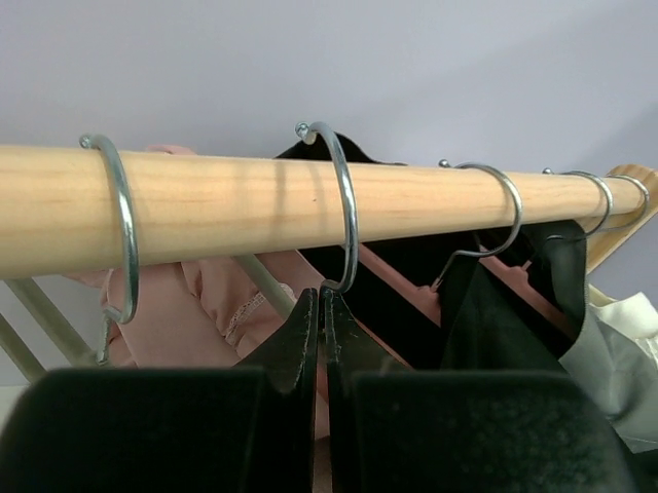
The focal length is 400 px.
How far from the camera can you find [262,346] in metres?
0.092

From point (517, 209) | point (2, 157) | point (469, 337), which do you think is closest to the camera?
point (2, 157)

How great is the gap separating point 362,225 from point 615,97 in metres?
0.530

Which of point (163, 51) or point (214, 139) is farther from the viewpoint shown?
point (214, 139)

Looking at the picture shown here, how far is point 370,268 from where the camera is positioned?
0.242 m

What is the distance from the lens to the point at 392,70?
39.1 centimetres

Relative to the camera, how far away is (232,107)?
1.198ft

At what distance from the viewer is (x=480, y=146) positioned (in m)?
0.475

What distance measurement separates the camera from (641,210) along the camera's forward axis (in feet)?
1.029

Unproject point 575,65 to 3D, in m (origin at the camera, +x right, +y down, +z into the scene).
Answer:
(0.277, -0.209, 0.448)

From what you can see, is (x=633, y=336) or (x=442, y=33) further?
(x=442, y=33)

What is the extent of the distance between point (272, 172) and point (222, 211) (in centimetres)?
2.0

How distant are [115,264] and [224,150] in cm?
31.5

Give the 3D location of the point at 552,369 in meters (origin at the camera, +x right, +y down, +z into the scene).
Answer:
(0.118, 0.063, 0.211)

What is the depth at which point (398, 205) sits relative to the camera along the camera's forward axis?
0.137 m

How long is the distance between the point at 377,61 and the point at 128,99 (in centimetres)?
22.7

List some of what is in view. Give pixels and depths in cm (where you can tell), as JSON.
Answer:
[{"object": "metal hanger hook", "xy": [344, 200]}, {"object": "rod", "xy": [257, 200], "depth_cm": 10.4}]

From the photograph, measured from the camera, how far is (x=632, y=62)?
0.467 m
